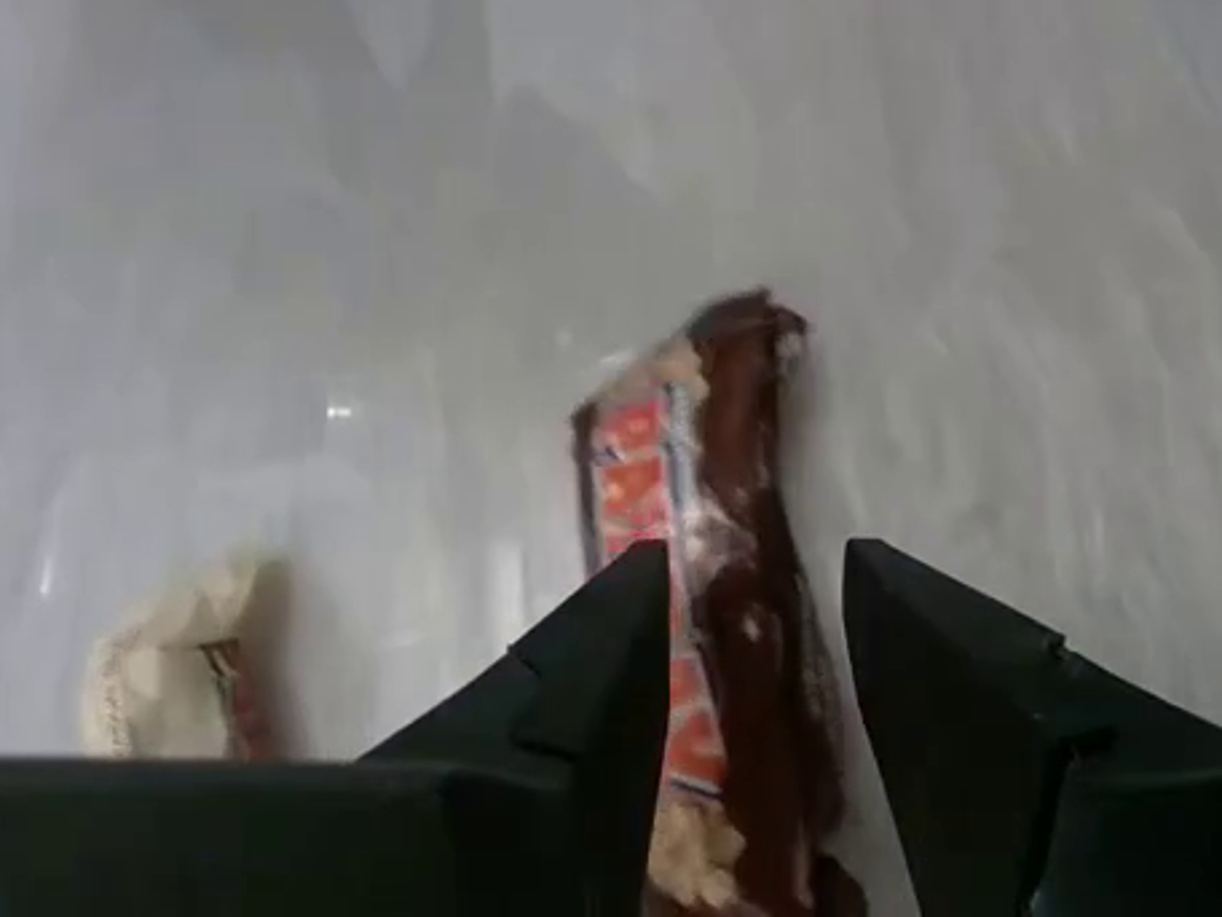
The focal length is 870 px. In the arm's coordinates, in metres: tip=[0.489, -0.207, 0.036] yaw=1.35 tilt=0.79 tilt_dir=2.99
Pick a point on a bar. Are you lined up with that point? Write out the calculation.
Bar: at (730, 526)
Spot straight below the gripper: (757, 654)
Error right in the image ≈ -0.004 m
Error up in the image ≈ 0.022 m
Image right, in the arm's axes = (cos(yaw), sin(yaw)) = (cos(1.35), sin(1.35)) = (0.219, 0.976)
Image up, in the arm's axes = (-sin(yaw), cos(yaw)) = (-0.976, 0.219)
Move = error right · image right + error up · image up = -0.004 · (0.219, 0.976) + 0.022 · (-0.976, 0.219) = (-0.022, 0.001) m
New position = tip + move = (0.489, -0.207) + (-0.022, 0.001) = (0.467, -0.206) m
Length of the move = √((-0.022)² + 0.001²) = 0.022 m
Lined up (within 0.02 m)? 0.022 ≥ 0.02, so no
